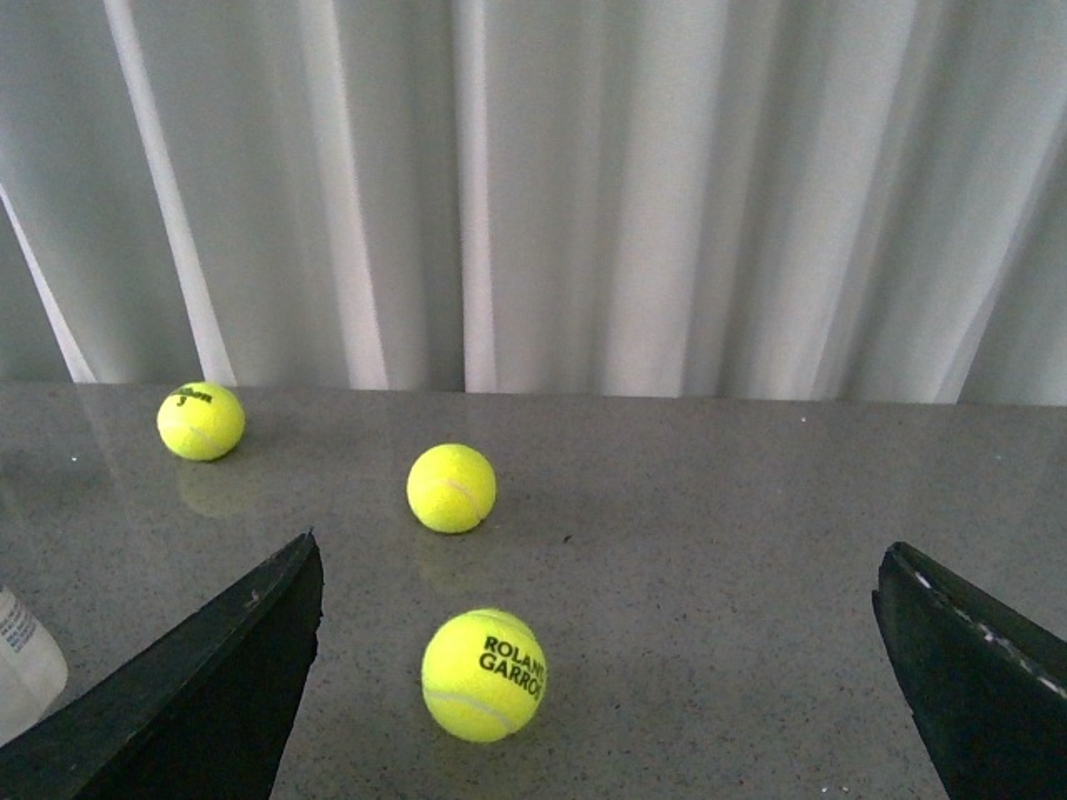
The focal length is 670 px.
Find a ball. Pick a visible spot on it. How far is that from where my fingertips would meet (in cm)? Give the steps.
Where the fingertips would meet: at (586, 557), depth ~ 10.0 cm
Ball: at (484, 662), depth ~ 34.1 cm
Forward = object depth - fingertip depth = 34.1 - 10.0 = 24.1 cm
Right of the fingertips ~ -3.4 cm
Down from the fingertips ~ 10.9 cm
Total distance = sqrt(forward**2 + right**2 + down**2) = sqrt(24.1**2 + (-3.4)**2 + 10.9**2) = 26.7 cm
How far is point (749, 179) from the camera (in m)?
0.635
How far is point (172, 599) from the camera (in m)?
0.452
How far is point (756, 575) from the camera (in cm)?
48.6
